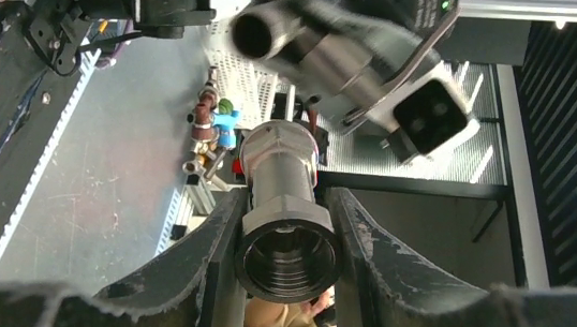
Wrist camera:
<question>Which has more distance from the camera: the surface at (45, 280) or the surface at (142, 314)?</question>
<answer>surface at (45, 280)</answer>
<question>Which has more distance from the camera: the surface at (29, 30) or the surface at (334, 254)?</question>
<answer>surface at (29, 30)</answer>
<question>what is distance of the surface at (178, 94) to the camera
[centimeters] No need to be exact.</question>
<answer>82</answer>
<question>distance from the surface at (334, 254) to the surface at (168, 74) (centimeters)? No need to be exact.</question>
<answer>72</answer>
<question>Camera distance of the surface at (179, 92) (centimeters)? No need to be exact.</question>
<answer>83</answer>
